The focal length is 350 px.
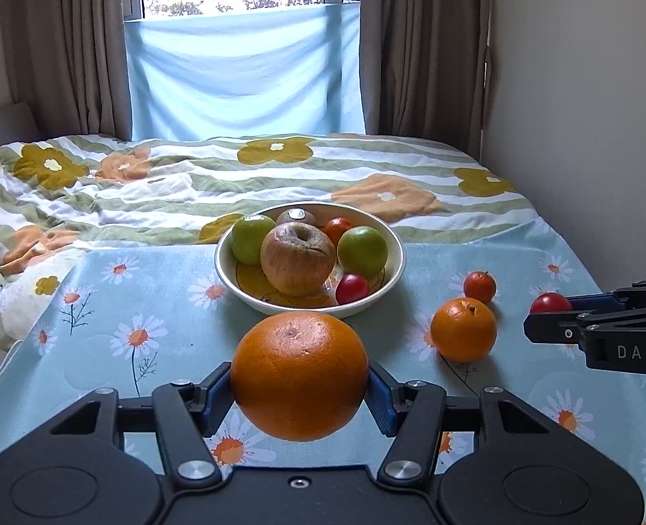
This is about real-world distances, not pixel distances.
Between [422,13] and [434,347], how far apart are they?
146.0 centimetres

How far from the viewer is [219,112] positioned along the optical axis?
4.989 ft

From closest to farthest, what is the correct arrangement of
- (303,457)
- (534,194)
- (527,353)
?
(303,457)
(527,353)
(534,194)

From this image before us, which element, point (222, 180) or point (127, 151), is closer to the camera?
point (222, 180)

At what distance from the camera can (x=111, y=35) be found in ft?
3.642

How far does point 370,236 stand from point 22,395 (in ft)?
1.284

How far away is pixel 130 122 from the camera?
1.462 meters

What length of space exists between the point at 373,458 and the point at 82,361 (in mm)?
283

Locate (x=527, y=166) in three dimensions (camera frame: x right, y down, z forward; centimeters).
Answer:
(76.9, -37.3, 112.2)

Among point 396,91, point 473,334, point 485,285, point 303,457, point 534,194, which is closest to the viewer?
point 303,457

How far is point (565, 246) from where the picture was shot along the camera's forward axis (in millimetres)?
422

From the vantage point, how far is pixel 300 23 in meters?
1.322

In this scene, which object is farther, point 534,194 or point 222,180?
point 534,194

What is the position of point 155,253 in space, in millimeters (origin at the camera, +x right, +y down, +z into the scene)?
(-215, -14, 418)

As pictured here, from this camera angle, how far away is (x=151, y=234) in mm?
803

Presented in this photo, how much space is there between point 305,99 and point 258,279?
1412mm

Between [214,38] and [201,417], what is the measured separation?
66.80 inches

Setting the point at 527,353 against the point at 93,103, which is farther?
the point at 93,103

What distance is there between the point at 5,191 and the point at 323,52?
142.8cm

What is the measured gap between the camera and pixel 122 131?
1.448 metres

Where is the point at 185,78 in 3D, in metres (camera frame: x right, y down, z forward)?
(-0.629, -0.891, 1.409)

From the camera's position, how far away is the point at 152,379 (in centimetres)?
26.9

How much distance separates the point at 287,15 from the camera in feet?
4.250
